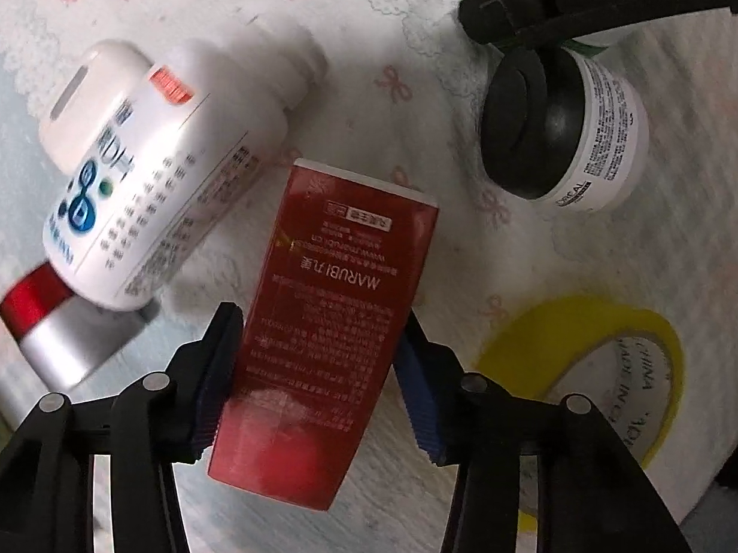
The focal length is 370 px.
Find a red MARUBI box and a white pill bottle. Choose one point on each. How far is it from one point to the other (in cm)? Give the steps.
Red MARUBI box: at (322, 332), depth ≈ 9.2 cm
White pill bottle: at (154, 188), depth ≈ 9.2 cm
Offset across the image ≈ 5.9 cm
Depth offset = 9.2 - 9.2 = 0.0 cm
Distance = sqrt(offset across the image^2 + depth offset^2) = sqrt(5.9^2 + 0.0^2) = 5.9 cm
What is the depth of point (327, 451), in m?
0.089
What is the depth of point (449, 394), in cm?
7.3
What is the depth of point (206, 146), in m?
0.093
